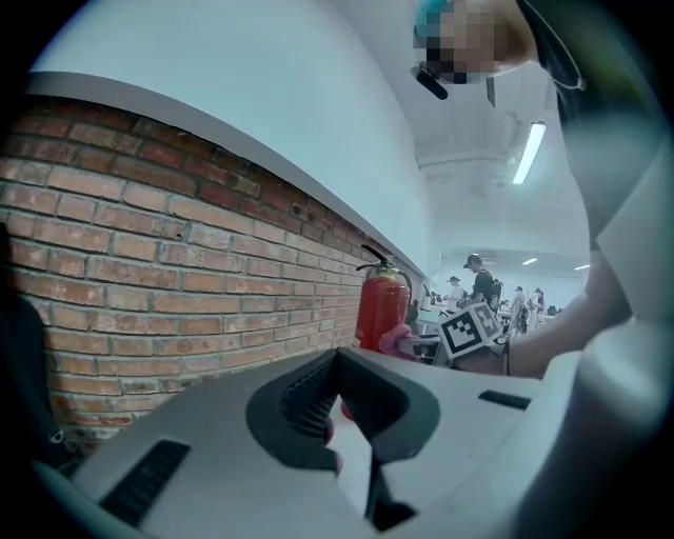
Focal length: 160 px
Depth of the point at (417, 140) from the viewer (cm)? 168 centimeters
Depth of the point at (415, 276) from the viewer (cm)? 257 centimeters
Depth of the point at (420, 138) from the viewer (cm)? 163 centimeters
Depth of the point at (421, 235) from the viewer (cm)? 193 centimeters
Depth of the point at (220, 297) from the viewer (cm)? 38 centimeters
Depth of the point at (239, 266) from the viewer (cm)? 42 centimeters
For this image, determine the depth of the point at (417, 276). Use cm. 269 centimeters
